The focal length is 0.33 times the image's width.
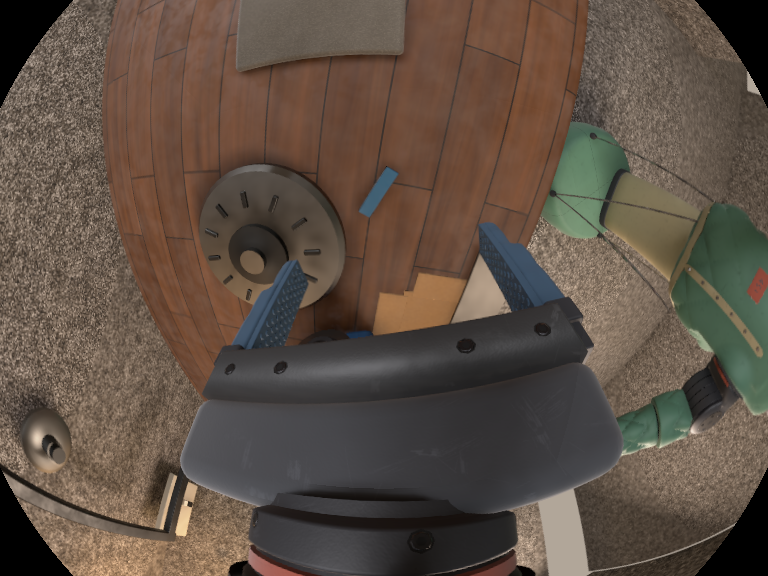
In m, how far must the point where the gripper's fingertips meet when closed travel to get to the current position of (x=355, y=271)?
0.264

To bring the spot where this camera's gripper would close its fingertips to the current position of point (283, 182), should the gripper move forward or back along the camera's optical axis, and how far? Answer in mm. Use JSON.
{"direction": "forward", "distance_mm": 151}

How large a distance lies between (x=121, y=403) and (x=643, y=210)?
9.023ft

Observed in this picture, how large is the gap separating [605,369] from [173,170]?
3.387 metres

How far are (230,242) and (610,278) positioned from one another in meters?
1.991

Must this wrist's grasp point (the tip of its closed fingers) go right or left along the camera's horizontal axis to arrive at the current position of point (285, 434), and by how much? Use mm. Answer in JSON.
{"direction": "left", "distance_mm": 24}

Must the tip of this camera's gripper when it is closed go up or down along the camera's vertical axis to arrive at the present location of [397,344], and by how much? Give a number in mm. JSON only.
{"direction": "down", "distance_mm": 34}

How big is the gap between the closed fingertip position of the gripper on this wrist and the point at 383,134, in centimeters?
22.2

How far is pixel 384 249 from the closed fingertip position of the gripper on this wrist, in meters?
0.239

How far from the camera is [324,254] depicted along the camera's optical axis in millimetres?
369

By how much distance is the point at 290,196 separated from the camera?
1.032 ft

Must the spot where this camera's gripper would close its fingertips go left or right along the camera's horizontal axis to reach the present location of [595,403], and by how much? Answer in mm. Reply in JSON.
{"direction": "right", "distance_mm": 41}

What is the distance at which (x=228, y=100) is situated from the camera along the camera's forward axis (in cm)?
24.1

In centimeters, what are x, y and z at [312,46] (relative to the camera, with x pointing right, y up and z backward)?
(-8.6, 29.1, -20.1)

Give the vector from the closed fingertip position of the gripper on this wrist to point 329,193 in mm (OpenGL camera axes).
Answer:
(-78, 112, -183)

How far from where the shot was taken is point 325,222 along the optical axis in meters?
0.338

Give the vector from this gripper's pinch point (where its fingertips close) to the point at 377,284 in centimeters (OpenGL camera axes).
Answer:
(-1.3, -1.4, -27.5)

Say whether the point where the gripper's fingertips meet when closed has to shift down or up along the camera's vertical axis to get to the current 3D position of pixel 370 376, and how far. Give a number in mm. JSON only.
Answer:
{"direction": "down", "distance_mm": 41}

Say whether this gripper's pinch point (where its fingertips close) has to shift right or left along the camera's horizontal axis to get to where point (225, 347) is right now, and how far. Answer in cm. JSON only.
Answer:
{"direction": "left", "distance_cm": 7.0}

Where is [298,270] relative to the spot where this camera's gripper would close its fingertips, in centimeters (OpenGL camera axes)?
(-5.5, -0.9, -0.1)
